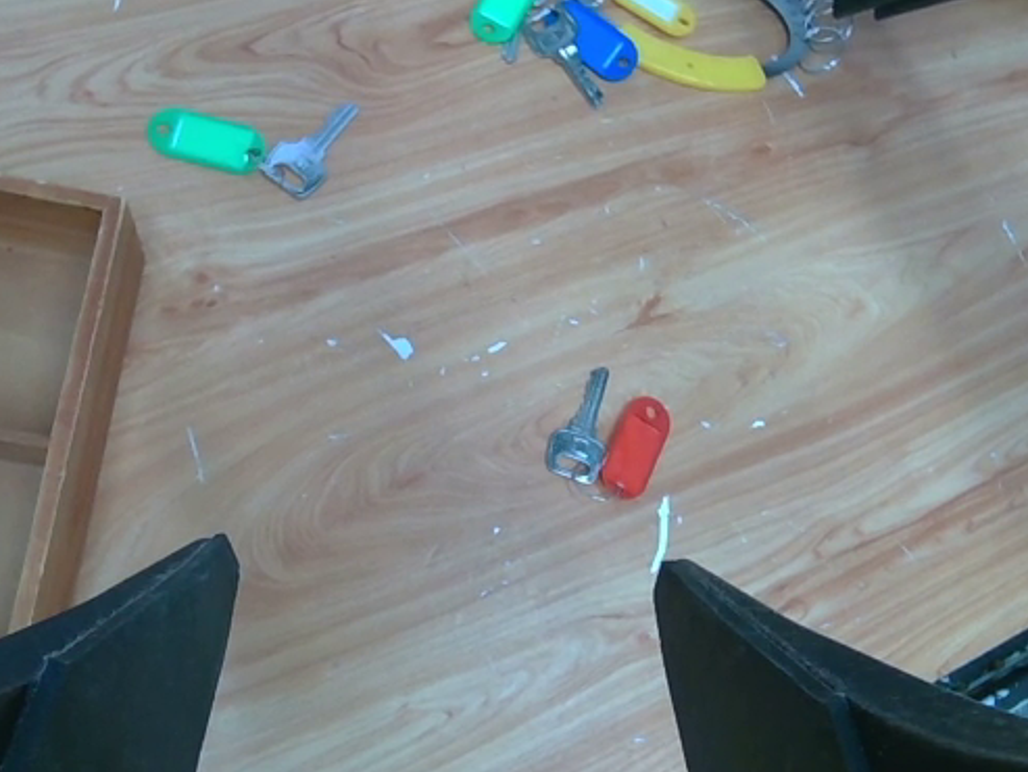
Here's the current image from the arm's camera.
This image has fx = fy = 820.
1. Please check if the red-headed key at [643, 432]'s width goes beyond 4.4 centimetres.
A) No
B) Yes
A) No
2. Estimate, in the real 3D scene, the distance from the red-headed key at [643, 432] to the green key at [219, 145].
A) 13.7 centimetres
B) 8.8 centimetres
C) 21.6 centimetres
C) 21.6 centimetres
